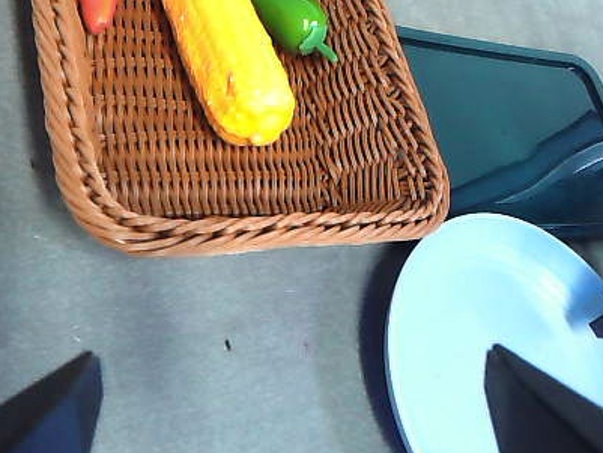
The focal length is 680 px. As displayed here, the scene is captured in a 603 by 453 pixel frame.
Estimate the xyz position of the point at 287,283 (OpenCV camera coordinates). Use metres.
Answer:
(-0.007, 0.030, 0.363)

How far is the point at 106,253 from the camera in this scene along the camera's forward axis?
0.321m

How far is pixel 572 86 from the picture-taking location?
0.569 metres

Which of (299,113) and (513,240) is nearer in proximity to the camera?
(299,113)

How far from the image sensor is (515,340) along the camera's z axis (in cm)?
42.1

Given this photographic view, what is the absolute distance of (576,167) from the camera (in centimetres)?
52.3

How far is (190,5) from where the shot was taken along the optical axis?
0.341m

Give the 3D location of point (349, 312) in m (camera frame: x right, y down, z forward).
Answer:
(0.026, 0.047, 0.374)

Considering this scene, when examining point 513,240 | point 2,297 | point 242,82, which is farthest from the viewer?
point 513,240

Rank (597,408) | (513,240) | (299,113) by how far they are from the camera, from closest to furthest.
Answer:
(597,408), (299,113), (513,240)

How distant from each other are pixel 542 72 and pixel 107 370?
0.422 m

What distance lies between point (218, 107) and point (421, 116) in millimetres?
110

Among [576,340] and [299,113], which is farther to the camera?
[576,340]

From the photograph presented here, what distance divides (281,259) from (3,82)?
6.50 inches

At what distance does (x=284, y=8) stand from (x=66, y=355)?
0.217 m

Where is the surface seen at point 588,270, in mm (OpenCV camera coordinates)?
(185, 28, 446)

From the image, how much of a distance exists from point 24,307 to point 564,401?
0.251 meters

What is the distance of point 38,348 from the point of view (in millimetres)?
291

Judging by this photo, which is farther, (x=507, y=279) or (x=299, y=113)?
(x=507, y=279)

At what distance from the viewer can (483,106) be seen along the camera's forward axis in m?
0.500

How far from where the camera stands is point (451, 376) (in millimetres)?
383

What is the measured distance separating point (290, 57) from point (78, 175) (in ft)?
0.609

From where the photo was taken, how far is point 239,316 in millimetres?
342
